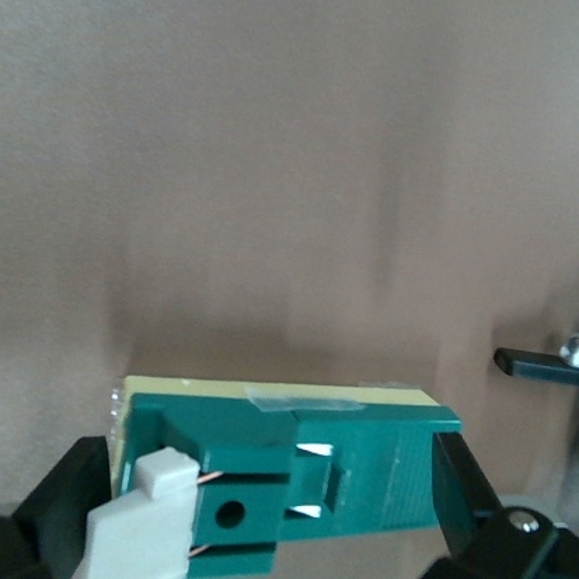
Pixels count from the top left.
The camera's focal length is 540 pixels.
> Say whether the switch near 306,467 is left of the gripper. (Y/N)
N
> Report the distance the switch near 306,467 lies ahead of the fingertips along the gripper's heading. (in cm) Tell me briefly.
0.8 cm in the pointing direction.
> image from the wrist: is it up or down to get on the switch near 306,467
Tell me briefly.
Down in the wrist-cam view.
